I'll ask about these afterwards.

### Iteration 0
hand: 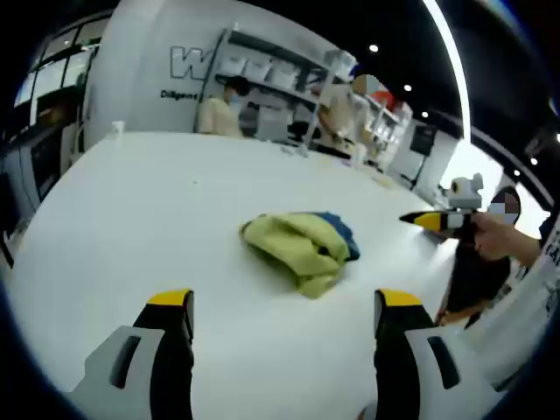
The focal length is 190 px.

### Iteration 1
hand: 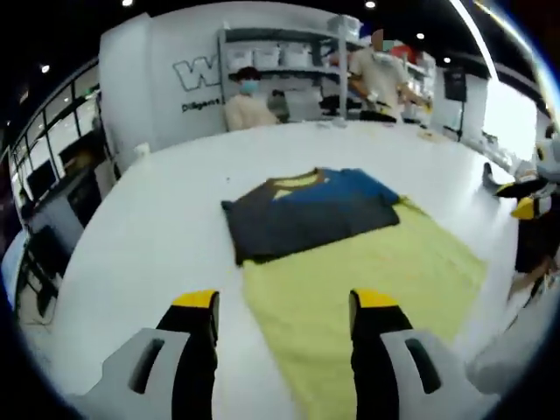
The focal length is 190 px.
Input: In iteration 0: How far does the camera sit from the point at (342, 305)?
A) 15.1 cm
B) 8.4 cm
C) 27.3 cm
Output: C
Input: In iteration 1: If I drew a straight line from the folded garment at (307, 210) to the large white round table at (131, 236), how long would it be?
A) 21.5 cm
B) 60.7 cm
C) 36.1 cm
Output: C
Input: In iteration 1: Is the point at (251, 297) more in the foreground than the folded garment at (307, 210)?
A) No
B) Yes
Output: B
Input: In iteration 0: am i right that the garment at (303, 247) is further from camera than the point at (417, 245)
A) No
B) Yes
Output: A
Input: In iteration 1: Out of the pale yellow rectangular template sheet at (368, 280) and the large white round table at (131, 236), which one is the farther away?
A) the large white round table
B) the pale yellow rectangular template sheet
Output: A
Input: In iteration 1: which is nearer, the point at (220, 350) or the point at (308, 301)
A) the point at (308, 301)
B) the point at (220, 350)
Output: B
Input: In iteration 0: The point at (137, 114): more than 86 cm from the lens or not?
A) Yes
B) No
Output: A
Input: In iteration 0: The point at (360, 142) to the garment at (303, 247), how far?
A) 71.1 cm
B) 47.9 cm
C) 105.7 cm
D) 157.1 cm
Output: D
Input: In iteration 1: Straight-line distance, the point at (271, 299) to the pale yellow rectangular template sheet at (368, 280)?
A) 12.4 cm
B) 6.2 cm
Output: A
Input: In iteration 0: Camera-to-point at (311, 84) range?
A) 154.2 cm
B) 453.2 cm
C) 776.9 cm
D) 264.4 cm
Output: D
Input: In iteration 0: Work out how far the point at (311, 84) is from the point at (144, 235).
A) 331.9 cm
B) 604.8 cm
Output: A
